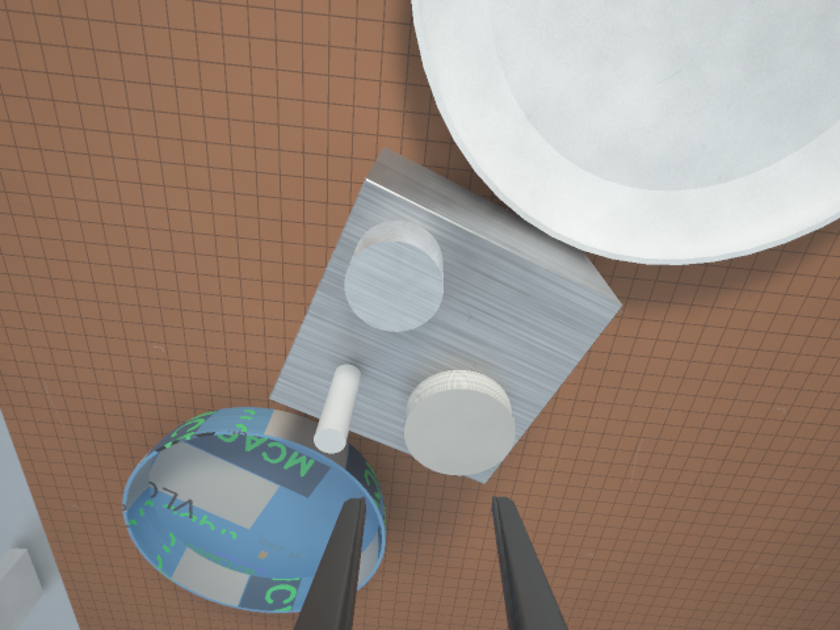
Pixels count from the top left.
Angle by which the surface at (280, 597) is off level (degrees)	85
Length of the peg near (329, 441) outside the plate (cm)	4
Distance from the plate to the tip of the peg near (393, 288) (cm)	2
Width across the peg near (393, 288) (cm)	3
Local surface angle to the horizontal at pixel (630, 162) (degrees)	0
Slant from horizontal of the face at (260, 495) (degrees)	0
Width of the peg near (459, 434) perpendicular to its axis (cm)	4
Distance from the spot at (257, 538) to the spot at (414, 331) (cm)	22
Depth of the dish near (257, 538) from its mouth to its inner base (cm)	2
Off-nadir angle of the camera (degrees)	28
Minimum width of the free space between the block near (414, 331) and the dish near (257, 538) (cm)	5
